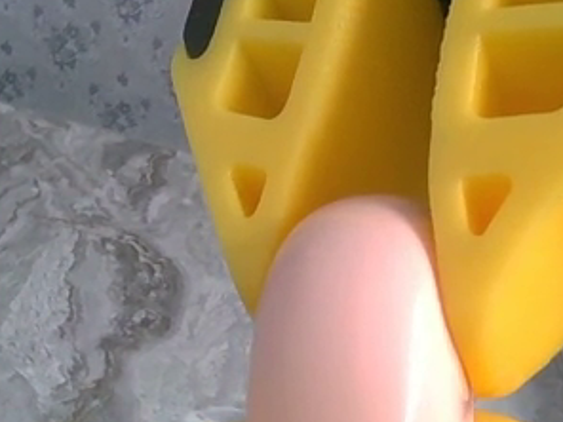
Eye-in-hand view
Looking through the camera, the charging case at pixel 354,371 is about 2 inches away.
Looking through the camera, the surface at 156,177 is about 25 inches away.
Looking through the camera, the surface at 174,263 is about 21 inches away.
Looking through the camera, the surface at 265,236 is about 3 inches away.
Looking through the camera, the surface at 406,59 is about 4 inches away.
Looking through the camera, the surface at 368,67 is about 3 inches away.
